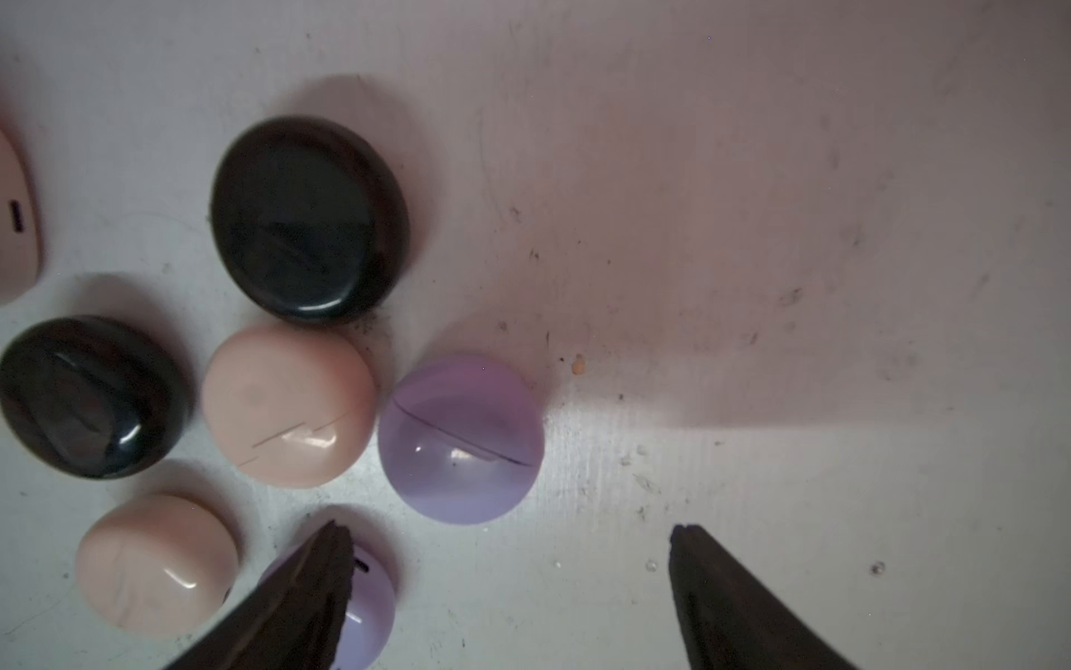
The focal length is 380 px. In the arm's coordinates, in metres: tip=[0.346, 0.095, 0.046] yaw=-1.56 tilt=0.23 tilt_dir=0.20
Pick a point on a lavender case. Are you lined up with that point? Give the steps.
Lavender case: at (461, 437)
Where the gripper would land: (523, 512)
Error right in the picture ≈ -0.017 m
Error up in the picture ≈ 0.022 m
Picture right, in the arm's axes = (cos(yaw), sin(yaw)) = (cos(-1.56), sin(-1.56)) = (0.011, -1.000)
Picture up, in the arm's axes = (-sin(yaw), cos(yaw)) = (1.000, 0.011)
Move = error right · picture right + error up · picture up = -0.017 · (0.011, -1.000) + 0.022 · (1.000, 0.011) = (0.022, 0.017) m
New position = tip + move = (0.346, 0.095) + (0.022, 0.017) = (0.368, 0.112) m
Distance to move = √(0.022² + 0.017²) = 0.028 m
Lined up (within 0.02 m)? 0.028 ≥ 0.02, so no
